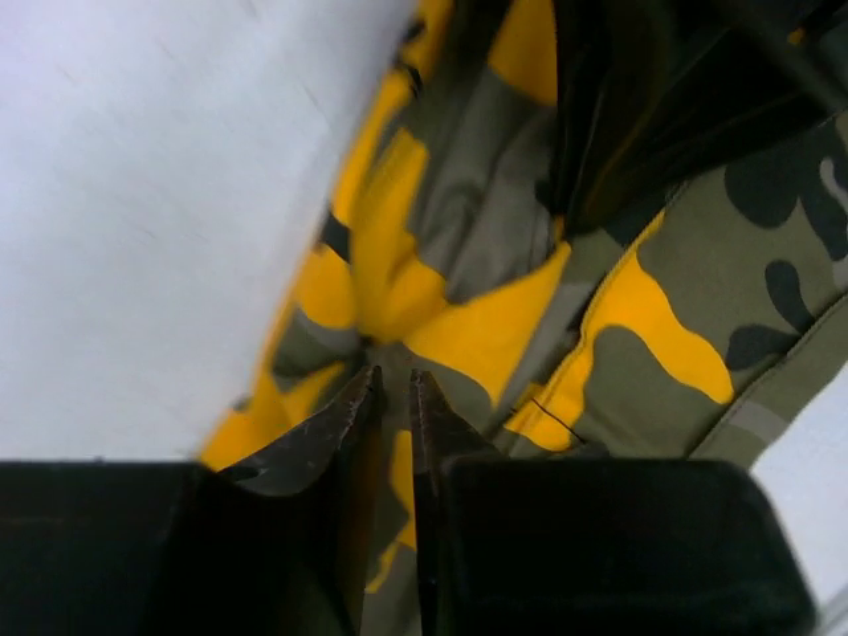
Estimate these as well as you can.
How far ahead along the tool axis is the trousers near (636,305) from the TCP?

4.7 cm

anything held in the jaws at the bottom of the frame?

No, there's an open gap between the jaws and they don't appear to be holding anything.

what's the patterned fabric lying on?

The patterned fabric is lying on a flat white surface.

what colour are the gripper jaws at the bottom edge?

black

